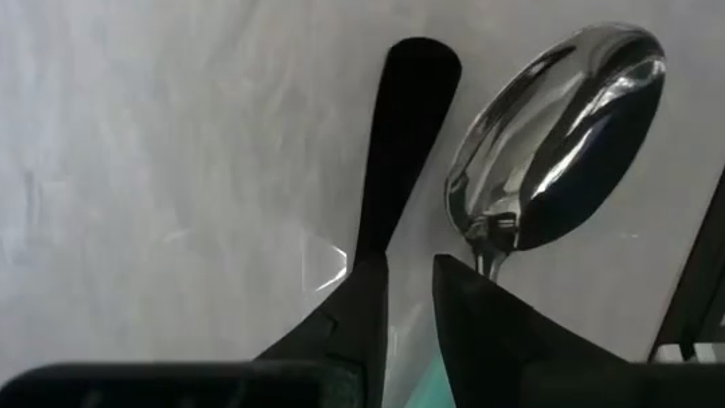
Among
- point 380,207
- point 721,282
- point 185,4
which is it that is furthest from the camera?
point 721,282

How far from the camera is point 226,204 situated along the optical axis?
102 millimetres

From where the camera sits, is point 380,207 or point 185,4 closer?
point 185,4

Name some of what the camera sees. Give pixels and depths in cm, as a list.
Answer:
- teal handle (411, 400): 13.5 cm
- silver bowl (559, 132): 8.8 cm

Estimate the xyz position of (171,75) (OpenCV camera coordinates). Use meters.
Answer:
(-0.039, -0.026, 0.088)

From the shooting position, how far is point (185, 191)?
0.325 ft

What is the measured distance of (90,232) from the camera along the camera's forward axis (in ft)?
0.334

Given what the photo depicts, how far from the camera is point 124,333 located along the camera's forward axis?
116 mm

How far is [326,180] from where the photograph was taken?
0.101m

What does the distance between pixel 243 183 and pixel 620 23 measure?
0.287 feet

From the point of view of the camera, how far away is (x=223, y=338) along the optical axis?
12.0 centimetres

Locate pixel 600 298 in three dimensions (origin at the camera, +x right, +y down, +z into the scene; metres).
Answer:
(0.068, 0.027, 0.123)

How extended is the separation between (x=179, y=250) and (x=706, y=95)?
0.430ft

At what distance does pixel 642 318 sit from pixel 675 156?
0.175 feet

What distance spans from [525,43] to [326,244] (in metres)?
0.064

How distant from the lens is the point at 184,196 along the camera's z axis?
0.100m

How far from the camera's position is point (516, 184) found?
0.092 metres

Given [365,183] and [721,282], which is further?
[721,282]
